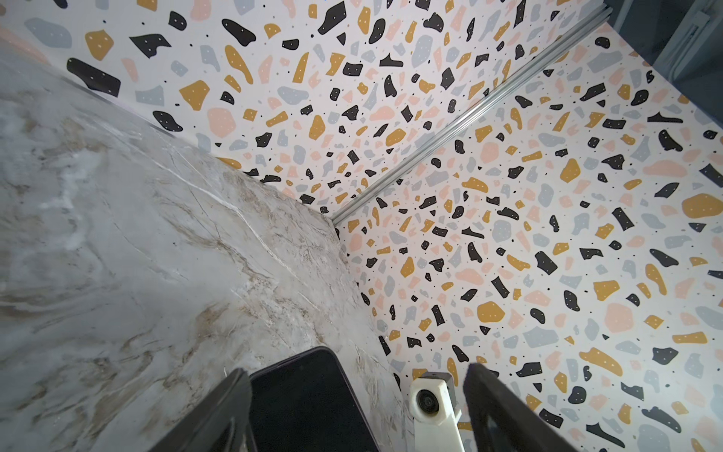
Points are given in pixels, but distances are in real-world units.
The direct distance between the spot at pixel (648, 193) and the spot at pixel (273, 19) works out to eighty-nine centimetres.
Of the pair the spot at pixel (648, 193) and the spot at pixel (101, 317), the one farther out is the spot at pixel (648, 193).
The camera is separated from the spot at pixel (211, 345) by thirty-two centimetres.
The camera is separated from the spot at pixel (273, 19) by forty-two centimetres.
